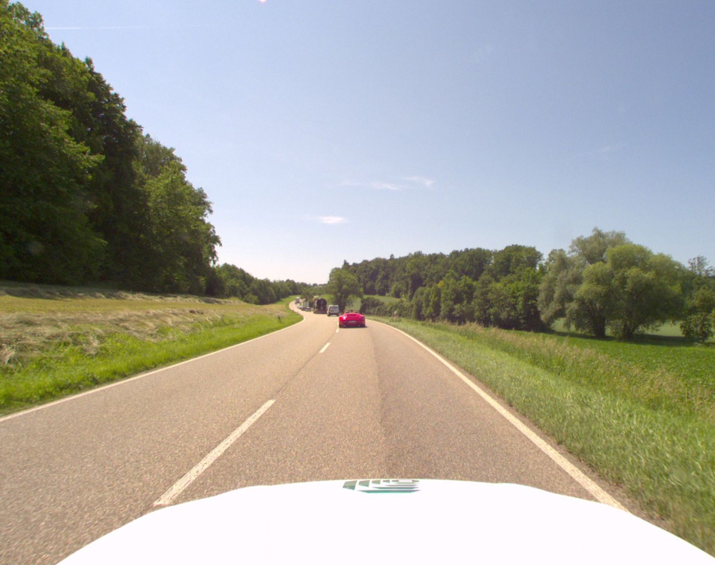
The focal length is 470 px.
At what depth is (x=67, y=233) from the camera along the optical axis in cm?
2822

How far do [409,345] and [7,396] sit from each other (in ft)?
40.5

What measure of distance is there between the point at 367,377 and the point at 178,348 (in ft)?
28.8

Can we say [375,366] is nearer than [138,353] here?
Yes

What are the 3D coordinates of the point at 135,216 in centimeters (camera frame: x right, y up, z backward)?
(-2125, 622, -4628)

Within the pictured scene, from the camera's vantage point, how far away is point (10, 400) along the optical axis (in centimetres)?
788

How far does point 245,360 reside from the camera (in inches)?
545

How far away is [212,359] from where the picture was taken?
1410 centimetres

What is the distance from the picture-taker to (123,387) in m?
9.42

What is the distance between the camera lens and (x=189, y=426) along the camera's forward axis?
6.09 meters

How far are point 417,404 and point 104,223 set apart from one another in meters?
42.4

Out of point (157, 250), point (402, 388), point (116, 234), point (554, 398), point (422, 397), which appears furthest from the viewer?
point (157, 250)

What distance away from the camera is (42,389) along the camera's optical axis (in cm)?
859

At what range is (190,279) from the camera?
7763 centimetres

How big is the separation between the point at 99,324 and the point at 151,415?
11606 mm

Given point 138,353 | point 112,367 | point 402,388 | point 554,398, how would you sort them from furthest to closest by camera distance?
point 138,353, point 112,367, point 402,388, point 554,398

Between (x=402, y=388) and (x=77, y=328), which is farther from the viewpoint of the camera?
(x=77, y=328)

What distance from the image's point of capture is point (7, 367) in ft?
35.1

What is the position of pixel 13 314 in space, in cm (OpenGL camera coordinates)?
(-964, -89, -1357)

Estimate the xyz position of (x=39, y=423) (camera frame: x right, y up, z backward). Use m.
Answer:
(-4.29, -1.89, -6.46)

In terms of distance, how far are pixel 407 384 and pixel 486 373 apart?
1616mm

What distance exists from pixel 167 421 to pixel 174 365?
6919 mm

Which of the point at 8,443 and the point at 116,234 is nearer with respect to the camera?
the point at 8,443
